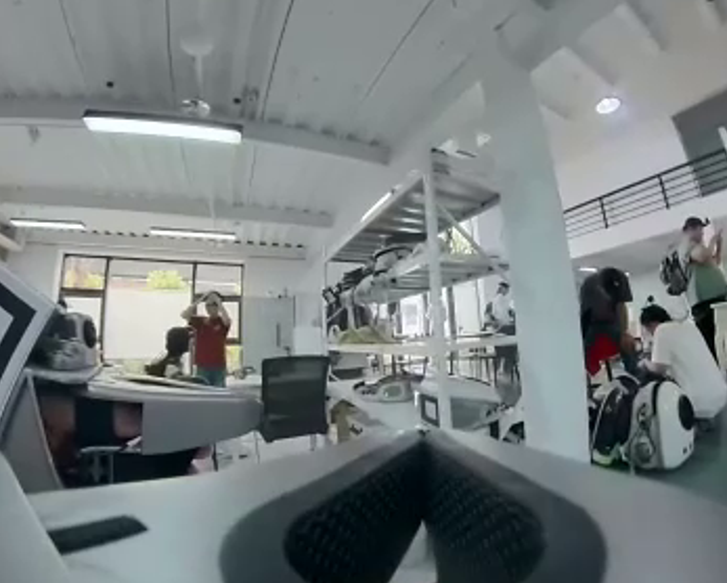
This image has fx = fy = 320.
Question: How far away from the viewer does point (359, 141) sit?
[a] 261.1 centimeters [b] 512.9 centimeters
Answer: [a] 261.1 centimeters

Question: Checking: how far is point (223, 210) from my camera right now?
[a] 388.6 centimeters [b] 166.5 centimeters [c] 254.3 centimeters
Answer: [a] 388.6 centimeters

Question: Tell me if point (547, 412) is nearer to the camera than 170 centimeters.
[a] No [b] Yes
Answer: [b] Yes

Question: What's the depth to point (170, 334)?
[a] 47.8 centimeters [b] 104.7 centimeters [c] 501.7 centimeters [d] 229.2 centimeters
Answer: [d] 229.2 centimeters

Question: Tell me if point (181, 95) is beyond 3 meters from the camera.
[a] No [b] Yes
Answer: [a] No

